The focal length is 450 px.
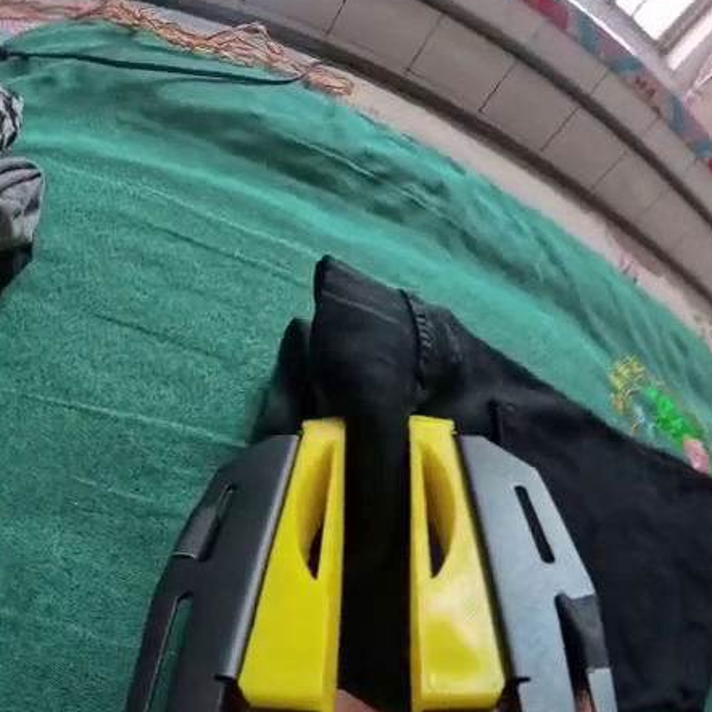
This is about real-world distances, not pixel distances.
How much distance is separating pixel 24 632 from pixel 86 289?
232 millimetres

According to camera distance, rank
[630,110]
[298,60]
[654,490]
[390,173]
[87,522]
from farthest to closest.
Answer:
[630,110]
[298,60]
[390,173]
[654,490]
[87,522]

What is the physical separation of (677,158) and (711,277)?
76.1 centimetres

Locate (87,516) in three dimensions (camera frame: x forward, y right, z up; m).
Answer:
(0.216, -0.150, -0.083)

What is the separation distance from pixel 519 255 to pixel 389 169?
0.736 ft

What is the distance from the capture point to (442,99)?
4.654ft

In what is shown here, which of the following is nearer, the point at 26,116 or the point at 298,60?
the point at 26,116

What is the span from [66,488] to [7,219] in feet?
0.535

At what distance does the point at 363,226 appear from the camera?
1.688 ft

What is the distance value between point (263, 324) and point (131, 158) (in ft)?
0.806

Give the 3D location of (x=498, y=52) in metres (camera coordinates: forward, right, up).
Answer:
(1.274, 0.441, 1.004)

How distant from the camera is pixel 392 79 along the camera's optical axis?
137.6cm

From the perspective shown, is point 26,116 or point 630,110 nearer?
point 26,116

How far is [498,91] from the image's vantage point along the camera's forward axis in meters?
1.377

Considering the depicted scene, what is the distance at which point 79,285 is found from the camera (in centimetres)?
30.1

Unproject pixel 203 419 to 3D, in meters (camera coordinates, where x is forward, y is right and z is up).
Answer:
(0.282, -0.099, -0.039)

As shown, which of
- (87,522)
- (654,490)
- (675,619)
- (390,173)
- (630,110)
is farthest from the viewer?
(630,110)

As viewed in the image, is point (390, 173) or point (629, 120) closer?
point (390, 173)

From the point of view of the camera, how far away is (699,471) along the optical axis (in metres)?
0.571

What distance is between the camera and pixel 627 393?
0.580 m

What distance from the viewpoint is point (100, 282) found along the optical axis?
12.22 inches

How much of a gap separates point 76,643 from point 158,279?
0.259m

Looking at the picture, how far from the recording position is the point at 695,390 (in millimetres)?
744
